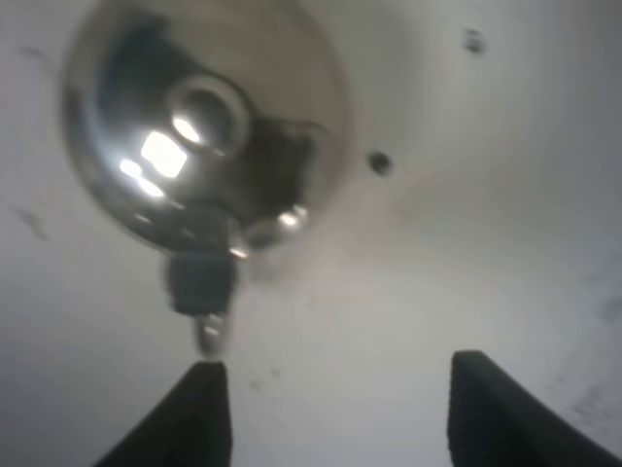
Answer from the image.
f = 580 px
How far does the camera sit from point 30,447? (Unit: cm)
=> Approximately 24.8 cm.
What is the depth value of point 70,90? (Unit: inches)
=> 9.0 in or so.
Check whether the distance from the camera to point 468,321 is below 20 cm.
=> no
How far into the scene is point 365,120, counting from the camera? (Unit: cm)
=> About 24.5 cm from the camera.
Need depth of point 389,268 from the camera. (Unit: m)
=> 0.255 m, roughly.
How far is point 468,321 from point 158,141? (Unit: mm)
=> My estimate is 154 mm.
